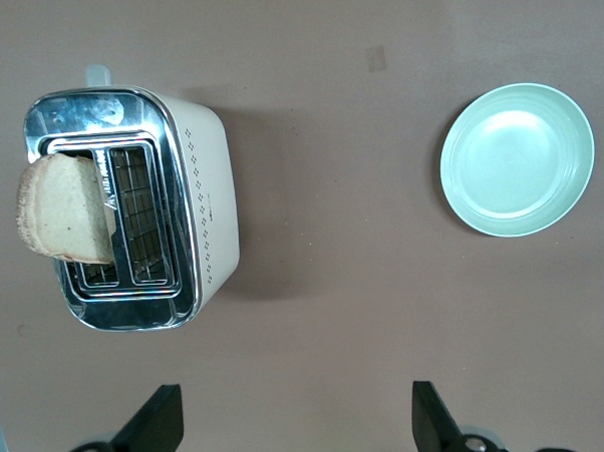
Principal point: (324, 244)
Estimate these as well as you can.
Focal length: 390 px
How many inches is the slice from the camera along each axis? The axes are x right, y down, z forward; give signed x, y, z.
-9.6, -1.2, 14.1
Find the toaster in the camera frame (x right, y down, z forward) and report its coordinates in inches.
-6.2, -3.6, 14.4
